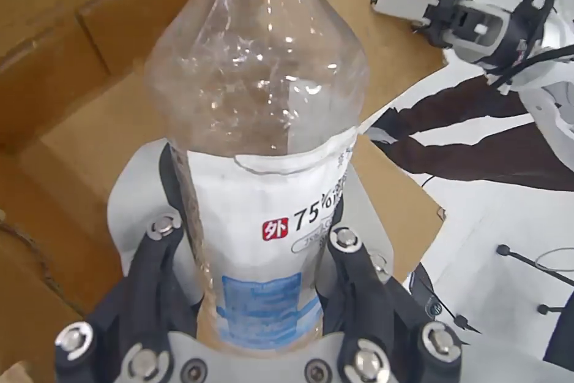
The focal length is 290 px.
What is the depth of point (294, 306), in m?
0.10
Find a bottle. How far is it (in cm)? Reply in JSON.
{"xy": [257, 75], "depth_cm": 6.4}
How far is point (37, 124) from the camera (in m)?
0.28
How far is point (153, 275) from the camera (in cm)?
7.4
